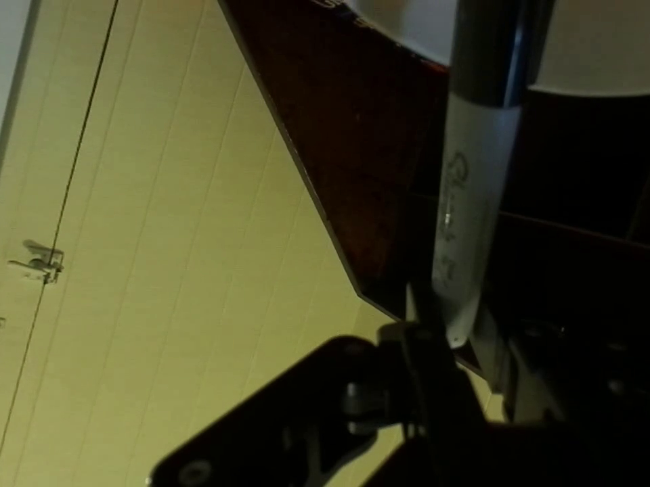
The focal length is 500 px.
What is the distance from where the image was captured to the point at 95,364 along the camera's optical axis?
0.82 meters

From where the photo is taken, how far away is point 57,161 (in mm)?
739

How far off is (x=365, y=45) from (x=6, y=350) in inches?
26.96

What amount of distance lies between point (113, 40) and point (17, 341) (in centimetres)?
45.9

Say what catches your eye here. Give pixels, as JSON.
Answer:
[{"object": "marker", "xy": [471, 197]}, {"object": "cup", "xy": [634, 47]}]

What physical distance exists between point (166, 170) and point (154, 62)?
0.518 feet

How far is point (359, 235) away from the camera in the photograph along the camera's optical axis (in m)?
0.49

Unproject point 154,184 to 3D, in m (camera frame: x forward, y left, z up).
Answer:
(0.797, 0.263, 0.091)

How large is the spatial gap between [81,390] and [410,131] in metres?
0.68

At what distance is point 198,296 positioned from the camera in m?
0.86

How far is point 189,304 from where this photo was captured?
0.86m

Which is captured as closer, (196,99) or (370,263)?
(370,263)

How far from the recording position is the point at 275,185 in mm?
875

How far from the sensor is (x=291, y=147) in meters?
0.46

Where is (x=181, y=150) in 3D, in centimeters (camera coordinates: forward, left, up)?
(80.0, 22.2, 14.6)

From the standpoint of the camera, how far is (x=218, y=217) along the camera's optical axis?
2.774ft

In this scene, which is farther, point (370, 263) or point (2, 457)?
point (2, 457)

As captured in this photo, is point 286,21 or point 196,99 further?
point 196,99
